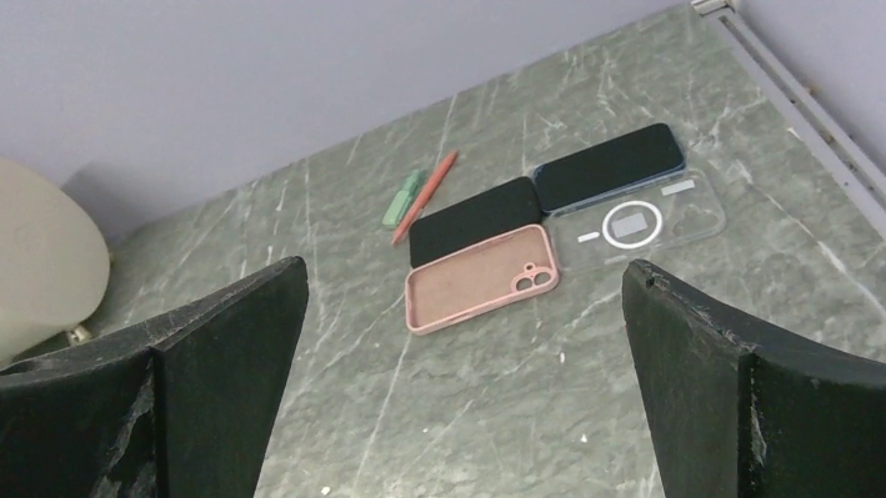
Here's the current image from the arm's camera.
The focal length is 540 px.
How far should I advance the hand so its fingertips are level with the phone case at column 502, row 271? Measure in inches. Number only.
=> 8
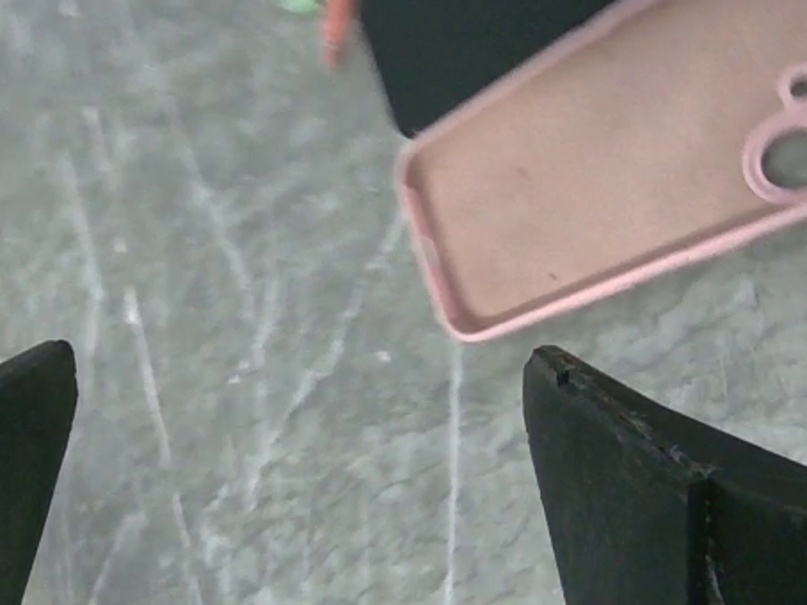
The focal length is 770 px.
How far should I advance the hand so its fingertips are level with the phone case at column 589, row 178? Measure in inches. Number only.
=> 4
